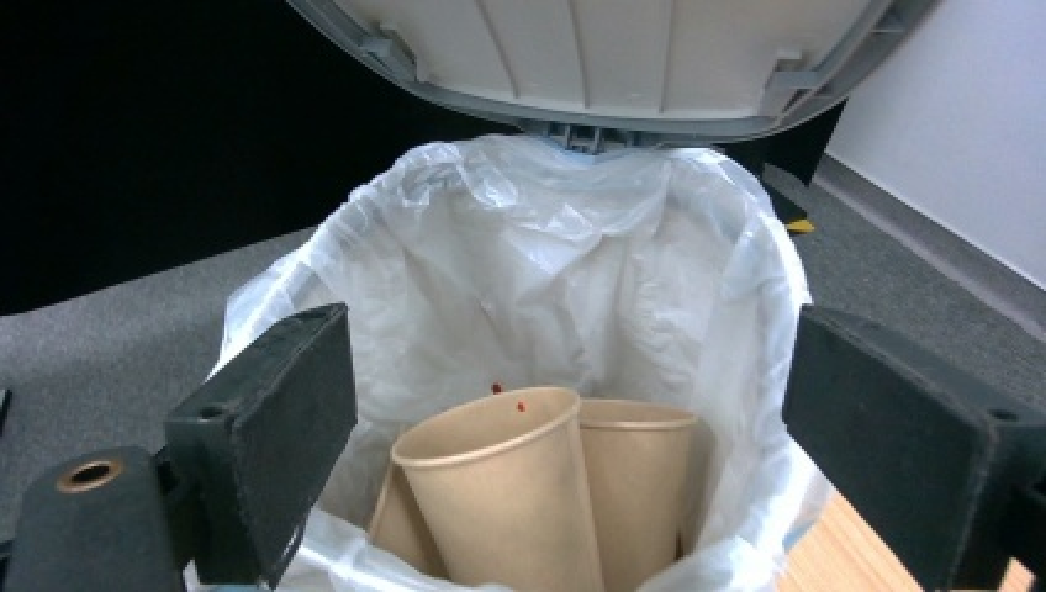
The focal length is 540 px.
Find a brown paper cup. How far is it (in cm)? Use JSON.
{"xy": [492, 457], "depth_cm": 17.3}
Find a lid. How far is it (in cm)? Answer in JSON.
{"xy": [687, 72], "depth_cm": 19.8}
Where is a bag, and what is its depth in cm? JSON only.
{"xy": [531, 265], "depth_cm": 28.2}
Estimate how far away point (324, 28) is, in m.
0.202
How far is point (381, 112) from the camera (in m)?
1.287
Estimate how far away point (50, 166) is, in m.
1.071
